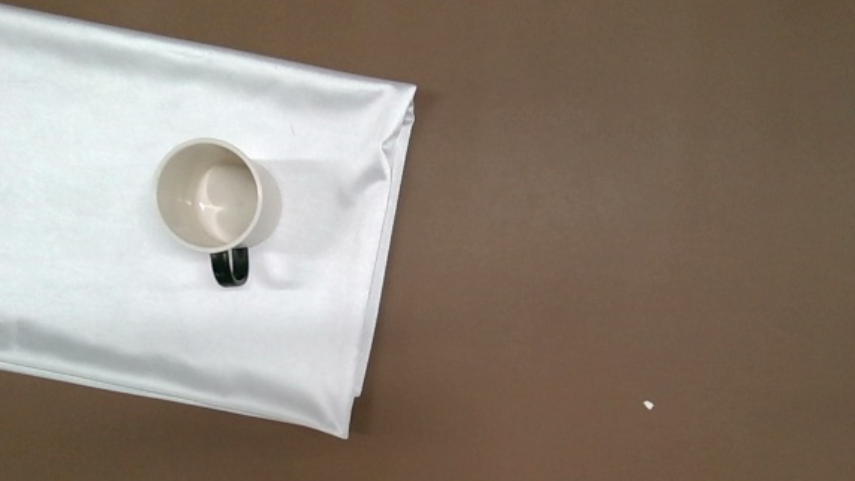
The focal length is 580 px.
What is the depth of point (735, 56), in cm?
55.1
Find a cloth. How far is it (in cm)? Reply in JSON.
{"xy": [75, 288], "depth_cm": 57.1}
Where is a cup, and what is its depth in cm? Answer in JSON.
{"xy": [219, 195], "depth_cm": 56.4}
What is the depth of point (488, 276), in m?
0.574
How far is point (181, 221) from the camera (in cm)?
53.8
